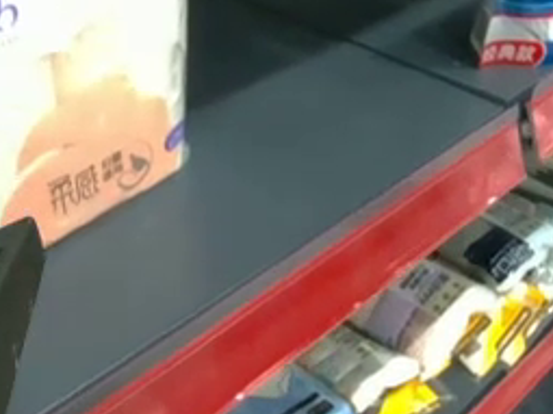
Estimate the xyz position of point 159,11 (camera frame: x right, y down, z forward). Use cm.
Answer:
(-5.5, -9.1, 34.6)

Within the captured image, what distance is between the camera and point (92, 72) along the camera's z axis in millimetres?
331

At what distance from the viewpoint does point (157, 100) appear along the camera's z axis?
371 mm

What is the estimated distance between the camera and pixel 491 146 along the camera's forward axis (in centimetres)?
45.9

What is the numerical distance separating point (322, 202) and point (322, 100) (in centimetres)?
11.3

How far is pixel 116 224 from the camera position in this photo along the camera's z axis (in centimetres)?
37.9

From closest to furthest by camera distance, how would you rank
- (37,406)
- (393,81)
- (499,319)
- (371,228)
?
1. (37,406)
2. (371,228)
3. (393,81)
4. (499,319)

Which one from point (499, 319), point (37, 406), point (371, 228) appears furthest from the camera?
point (499, 319)

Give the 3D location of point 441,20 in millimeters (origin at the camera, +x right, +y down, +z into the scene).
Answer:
(130, -146, 582)

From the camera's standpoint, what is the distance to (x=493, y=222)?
885 mm

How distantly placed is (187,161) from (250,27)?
193 millimetres

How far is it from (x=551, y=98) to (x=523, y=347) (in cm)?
44.0

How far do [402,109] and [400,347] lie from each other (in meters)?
0.41

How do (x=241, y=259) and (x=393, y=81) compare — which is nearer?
(x=241, y=259)

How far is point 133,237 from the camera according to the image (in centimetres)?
37.1

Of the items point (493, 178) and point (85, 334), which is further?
point (493, 178)

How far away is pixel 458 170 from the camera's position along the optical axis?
0.44 metres

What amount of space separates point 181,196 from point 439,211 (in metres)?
0.15

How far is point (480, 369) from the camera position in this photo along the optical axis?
823 millimetres

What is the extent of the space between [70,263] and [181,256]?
0.06 metres

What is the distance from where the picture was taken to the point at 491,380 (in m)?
0.82

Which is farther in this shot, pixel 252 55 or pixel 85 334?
pixel 252 55

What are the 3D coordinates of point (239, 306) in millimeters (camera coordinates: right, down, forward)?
(-18, 48, 339)
